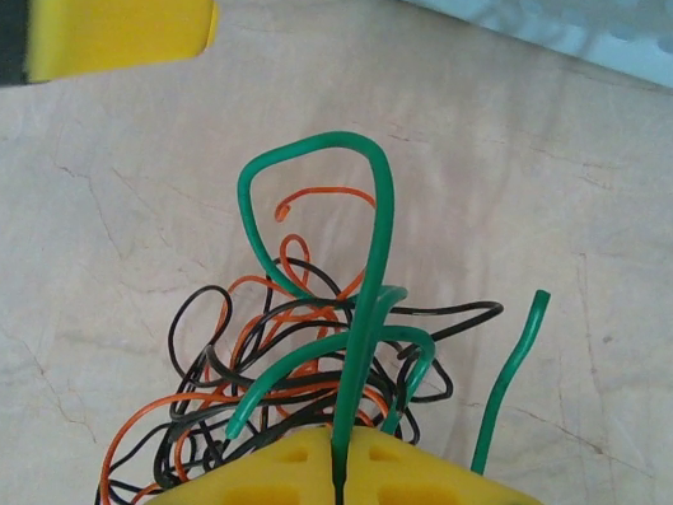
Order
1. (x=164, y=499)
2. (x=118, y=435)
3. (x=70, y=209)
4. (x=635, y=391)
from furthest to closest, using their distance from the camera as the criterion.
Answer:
(x=70, y=209)
(x=118, y=435)
(x=635, y=391)
(x=164, y=499)

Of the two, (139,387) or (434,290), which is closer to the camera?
(434,290)

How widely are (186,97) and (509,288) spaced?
0.607ft

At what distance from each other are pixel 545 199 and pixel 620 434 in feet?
0.246

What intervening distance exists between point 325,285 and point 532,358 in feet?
0.252

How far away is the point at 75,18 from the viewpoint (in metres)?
0.085

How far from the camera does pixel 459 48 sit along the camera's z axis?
0.650ft

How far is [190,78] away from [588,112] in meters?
0.188

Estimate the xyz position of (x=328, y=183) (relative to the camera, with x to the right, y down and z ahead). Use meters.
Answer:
(-0.003, -0.028, 0.203)

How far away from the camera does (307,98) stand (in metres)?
0.222

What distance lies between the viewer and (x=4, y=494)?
22.0cm

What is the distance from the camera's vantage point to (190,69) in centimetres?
26.0

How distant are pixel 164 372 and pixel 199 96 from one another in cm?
13.6

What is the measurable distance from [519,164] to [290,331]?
0.324ft

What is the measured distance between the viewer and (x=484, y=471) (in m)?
0.148

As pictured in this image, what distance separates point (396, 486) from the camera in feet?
0.226

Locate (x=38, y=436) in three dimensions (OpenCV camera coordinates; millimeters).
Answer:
(-137, 85, 223)

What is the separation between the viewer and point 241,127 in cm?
23.3

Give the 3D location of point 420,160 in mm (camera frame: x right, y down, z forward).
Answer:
(32, -34, 190)

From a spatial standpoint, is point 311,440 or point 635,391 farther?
point 635,391

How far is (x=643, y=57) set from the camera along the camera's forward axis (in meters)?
0.154

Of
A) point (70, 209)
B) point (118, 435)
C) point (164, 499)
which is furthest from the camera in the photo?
point (70, 209)

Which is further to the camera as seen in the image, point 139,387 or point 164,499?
point 139,387
